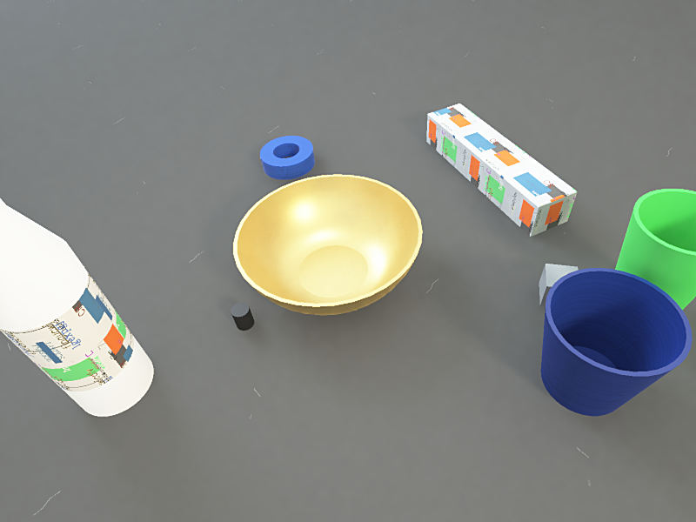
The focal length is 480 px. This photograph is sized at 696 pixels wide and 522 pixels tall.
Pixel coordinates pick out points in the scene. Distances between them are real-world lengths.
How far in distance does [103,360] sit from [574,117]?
58.4 centimetres

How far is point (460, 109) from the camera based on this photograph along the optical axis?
0.56m

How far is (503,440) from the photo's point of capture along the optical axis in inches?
13.17

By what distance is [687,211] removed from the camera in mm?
352

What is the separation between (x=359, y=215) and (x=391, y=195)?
42 millimetres

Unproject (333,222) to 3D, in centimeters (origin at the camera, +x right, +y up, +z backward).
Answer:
(-1.4, 3.9, -48.3)

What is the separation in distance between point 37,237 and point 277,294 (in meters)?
0.19

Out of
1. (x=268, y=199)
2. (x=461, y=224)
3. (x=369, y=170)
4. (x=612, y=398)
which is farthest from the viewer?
(x=369, y=170)

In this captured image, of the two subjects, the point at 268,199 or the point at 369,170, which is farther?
the point at 369,170

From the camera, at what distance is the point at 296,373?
384 mm

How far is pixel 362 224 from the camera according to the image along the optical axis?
0.47 meters

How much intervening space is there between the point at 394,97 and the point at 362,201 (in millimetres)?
267

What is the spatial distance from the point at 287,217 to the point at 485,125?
9.76 inches

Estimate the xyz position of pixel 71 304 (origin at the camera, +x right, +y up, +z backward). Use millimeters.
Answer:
(-172, -27, -298)

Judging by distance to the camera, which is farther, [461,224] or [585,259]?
[461,224]

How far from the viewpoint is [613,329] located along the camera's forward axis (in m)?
0.35

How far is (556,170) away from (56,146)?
2.120ft

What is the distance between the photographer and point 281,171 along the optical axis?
1.818ft

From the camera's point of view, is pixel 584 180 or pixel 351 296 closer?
pixel 351 296

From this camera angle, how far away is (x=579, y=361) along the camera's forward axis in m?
0.29

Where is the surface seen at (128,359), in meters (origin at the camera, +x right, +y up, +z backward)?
(-0.164, -0.074, -0.357)

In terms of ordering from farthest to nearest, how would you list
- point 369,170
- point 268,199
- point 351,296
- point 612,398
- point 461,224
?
point 369,170
point 461,224
point 268,199
point 351,296
point 612,398

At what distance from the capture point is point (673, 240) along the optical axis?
369mm
